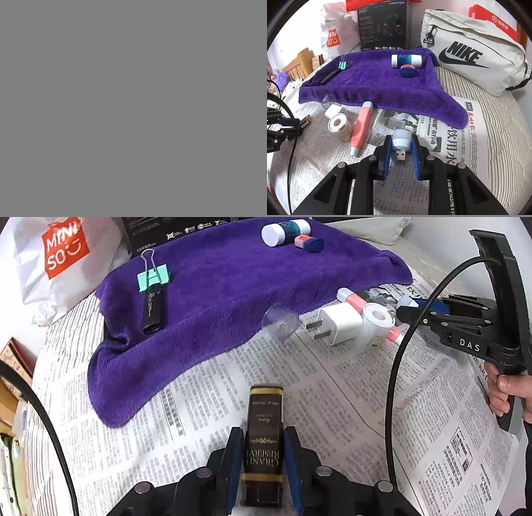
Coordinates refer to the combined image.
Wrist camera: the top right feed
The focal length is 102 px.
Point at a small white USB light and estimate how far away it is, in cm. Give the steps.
Location: (400, 140)
Edges: (401, 160), (401, 129)
Size in the image = 160 - 129 = 31 px
Actual size ≈ 3.5 cm
Depth = focal length × actual size / size in the image = 102 × 3.5 / 31 = 11.5 cm
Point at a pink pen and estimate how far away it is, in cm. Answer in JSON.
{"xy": [361, 127], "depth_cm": 12.8}
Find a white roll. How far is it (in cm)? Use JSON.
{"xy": [340, 125], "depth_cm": 10.7}
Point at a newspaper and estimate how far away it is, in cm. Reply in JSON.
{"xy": [424, 190], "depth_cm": 8.5}
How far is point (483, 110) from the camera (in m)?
0.16
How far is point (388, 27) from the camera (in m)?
0.29
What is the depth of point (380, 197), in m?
0.08
